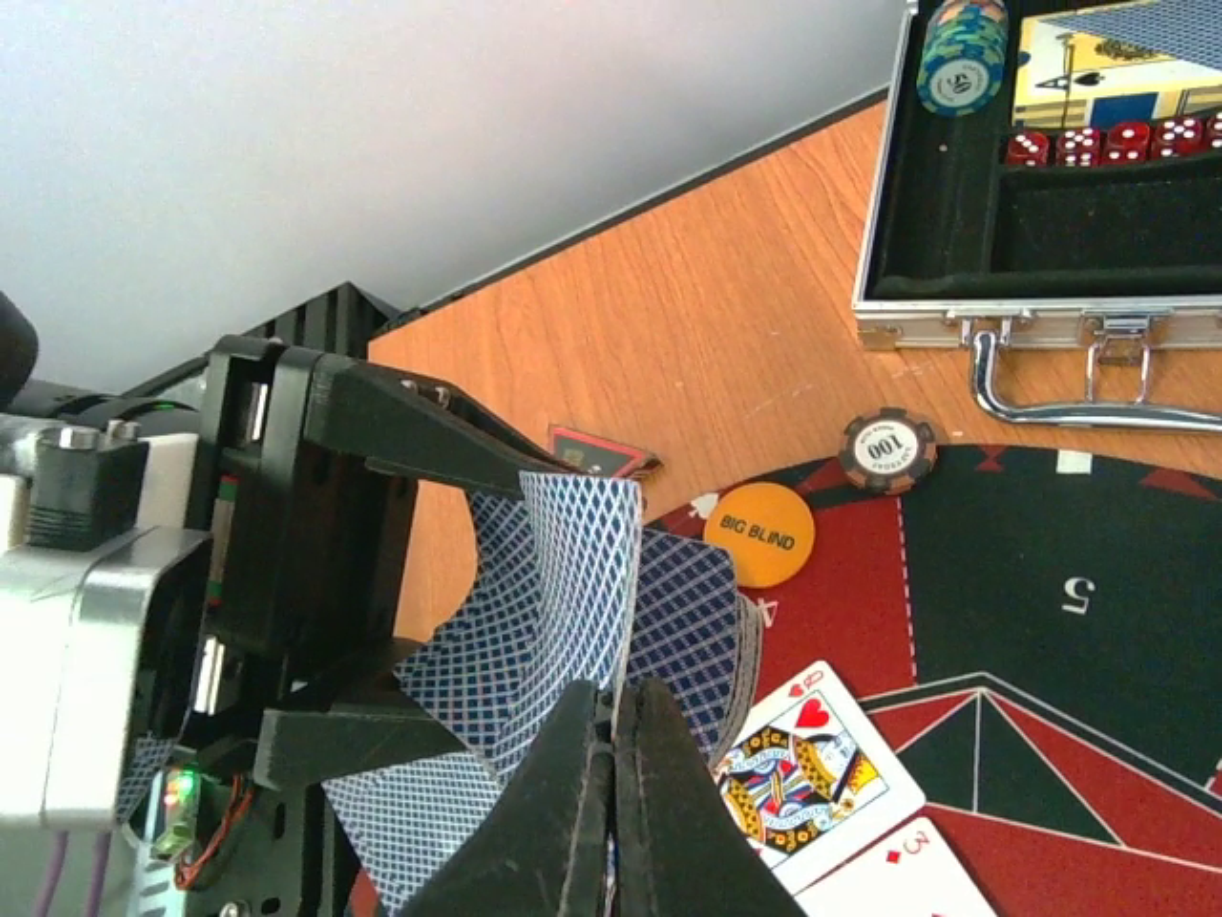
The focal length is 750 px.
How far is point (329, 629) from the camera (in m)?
0.199
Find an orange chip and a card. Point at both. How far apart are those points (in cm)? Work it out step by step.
Orange chip: at (760, 524), depth ≈ 33.0 cm
Card: at (812, 784), depth ≈ 27.6 cm
Offset in the image plane ≈ 9.2 cm
Depth offset = 33.0 - 27.6 = 5.4 cm
Total distance = √(offset in the image plane² + depth offset²) = √(9.2² + 5.4²) = 10.7 cm
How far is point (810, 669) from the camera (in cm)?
29.5
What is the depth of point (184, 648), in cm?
14.1
